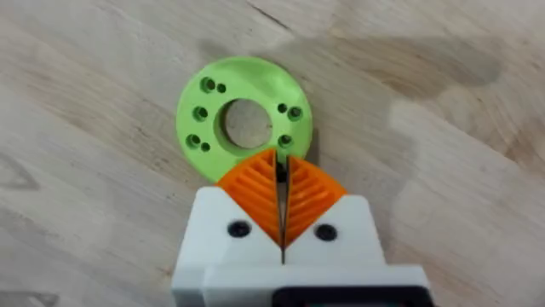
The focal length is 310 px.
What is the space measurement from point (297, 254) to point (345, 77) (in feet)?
0.442

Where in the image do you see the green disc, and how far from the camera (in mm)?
(244, 117), 221 mm

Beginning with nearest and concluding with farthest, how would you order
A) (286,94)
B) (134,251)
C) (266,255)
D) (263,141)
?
1. (266,255)
2. (286,94)
3. (263,141)
4. (134,251)

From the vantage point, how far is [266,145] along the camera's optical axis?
0.217 meters

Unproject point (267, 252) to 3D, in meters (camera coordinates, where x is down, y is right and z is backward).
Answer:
(0.042, -0.003, -0.125)

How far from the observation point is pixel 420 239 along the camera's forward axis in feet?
0.760

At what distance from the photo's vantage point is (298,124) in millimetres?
204

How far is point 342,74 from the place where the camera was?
0.215 m

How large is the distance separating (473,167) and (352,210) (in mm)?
123

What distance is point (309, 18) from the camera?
21.1 centimetres

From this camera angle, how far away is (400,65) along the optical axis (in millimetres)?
212

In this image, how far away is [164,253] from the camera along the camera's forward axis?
249 mm

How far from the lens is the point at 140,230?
24.7 centimetres

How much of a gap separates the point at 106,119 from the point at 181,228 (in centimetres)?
10.0

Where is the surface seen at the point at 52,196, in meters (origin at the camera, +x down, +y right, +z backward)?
(0.038, -0.178, -0.247)

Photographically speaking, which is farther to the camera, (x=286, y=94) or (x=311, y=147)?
(x=311, y=147)

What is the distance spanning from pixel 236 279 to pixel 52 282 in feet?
0.810

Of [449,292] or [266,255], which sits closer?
[266,255]
